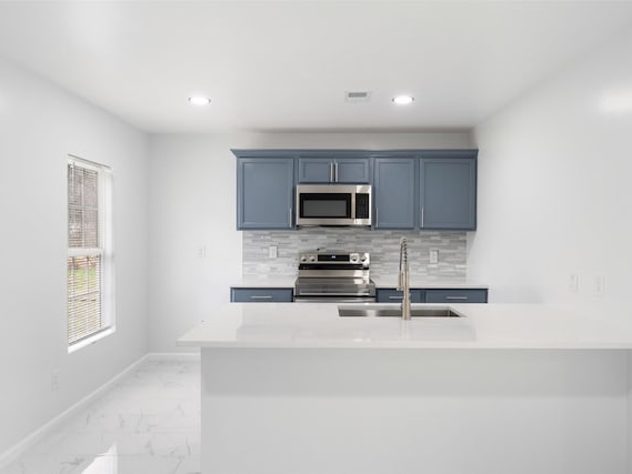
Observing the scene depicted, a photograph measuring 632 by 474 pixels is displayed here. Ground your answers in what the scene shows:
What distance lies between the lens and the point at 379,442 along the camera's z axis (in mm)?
2173

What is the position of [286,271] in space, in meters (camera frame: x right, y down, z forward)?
(-0.31, 0.36, 4.65)

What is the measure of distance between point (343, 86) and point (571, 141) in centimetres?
148

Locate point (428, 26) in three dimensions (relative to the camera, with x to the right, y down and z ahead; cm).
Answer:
(55, -104, 218)

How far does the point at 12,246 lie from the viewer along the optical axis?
2682mm

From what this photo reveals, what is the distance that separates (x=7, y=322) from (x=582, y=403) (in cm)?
313

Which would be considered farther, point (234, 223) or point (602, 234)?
point (234, 223)

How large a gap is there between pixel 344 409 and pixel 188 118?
9.64 feet

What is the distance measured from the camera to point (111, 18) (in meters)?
2.16

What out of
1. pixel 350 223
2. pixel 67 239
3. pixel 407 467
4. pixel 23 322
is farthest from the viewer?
pixel 350 223

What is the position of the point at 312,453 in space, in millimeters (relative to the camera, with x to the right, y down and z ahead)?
(-15, 1054, 2175)

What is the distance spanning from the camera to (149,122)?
4198 millimetres

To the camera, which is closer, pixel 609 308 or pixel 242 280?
pixel 609 308

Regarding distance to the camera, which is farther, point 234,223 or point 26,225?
point 234,223

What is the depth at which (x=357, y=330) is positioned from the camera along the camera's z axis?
2.10m

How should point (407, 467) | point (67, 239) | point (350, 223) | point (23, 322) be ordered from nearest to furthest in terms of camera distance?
point (407, 467), point (23, 322), point (67, 239), point (350, 223)

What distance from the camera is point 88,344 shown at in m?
3.54

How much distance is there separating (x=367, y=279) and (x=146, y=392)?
224 cm

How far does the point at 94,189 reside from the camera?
12.6 feet

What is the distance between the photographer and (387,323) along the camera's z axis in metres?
2.26

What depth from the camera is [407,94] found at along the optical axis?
3276 mm

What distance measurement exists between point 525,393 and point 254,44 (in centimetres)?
227

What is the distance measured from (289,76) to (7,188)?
5.94 feet
